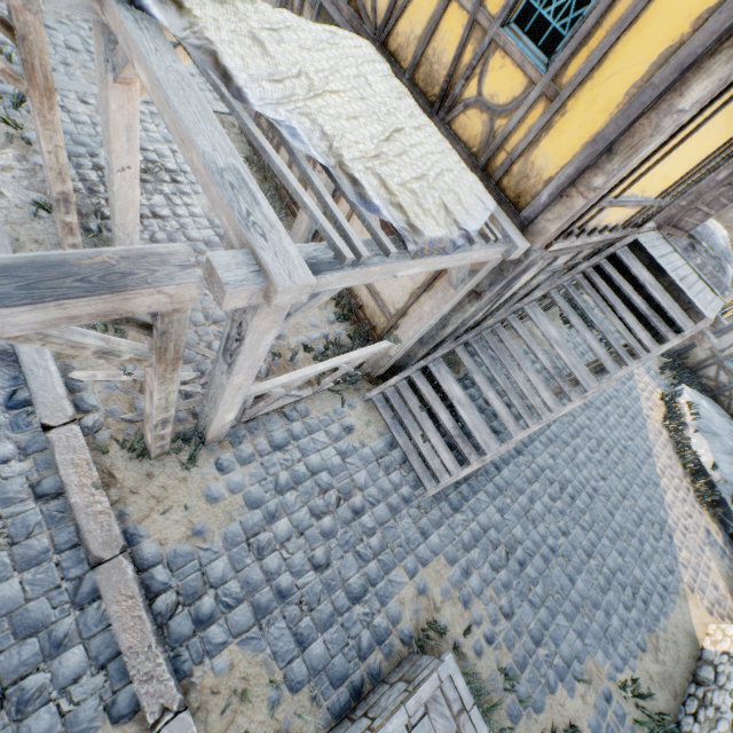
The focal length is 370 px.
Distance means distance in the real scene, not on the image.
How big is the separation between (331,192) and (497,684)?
23.5 feet

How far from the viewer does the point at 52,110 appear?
3.17 metres

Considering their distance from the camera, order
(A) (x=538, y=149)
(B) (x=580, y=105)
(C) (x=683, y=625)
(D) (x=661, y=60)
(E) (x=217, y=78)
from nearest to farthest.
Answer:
(E) (x=217, y=78)
(D) (x=661, y=60)
(B) (x=580, y=105)
(A) (x=538, y=149)
(C) (x=683, y=625)

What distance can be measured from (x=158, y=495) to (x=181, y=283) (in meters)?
3.02

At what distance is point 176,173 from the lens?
6199 millimetres

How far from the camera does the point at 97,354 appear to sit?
2039mm

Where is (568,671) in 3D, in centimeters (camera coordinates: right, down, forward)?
(279, 421, 505)

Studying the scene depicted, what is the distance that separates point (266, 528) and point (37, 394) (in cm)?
276

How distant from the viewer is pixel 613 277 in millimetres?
5844

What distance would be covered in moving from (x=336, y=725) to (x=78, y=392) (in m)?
4.31

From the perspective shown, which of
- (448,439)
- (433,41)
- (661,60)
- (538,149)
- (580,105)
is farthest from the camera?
(448,439)

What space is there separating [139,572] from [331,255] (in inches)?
137

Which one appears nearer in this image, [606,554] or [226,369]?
[226,369]

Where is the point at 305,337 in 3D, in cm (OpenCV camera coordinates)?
(-96, -46, 577)

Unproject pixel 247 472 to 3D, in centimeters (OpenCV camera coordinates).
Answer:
(-142, 127, 439)

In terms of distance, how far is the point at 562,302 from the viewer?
586cm

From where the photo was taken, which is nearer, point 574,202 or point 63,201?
point 574,202

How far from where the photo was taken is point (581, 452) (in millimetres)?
7605

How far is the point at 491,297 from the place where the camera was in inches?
185

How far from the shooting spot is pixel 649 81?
2.94 m

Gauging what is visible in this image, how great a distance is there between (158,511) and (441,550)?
359cm

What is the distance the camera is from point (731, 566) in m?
8.12

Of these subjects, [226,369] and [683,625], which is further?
[683,625]
